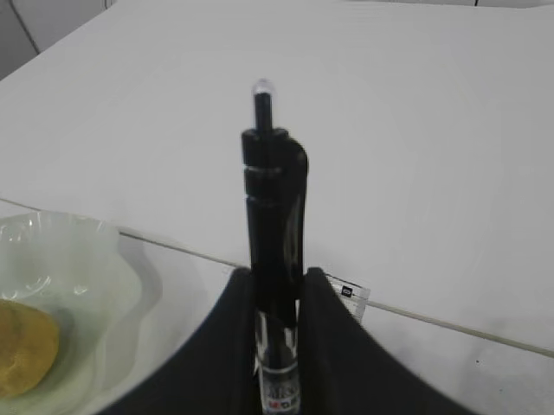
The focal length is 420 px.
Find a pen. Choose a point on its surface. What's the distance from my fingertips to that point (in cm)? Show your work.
Where the fingertips would meet: pixel (274, 280), depth ≈ 12.1 cm
Pen: pixel (273, 199), depth ≈ 10.1 cm
Forward = object depth − fingertip depth = 10.1 − 12.1 = -2.0 cm
Right of the fingertips ≈ 0.0 cm
Down from the fingertips ≈ -2.3 cm
Distance = √(forward² + right² + down²) = √((-2.0)² + 0.0² + (-2.3)²) = 3.0 cm
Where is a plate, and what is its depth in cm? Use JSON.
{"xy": [82, 259], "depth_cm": 37.7}
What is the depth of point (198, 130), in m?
0.544
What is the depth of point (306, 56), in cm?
64.2
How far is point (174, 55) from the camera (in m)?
0.703
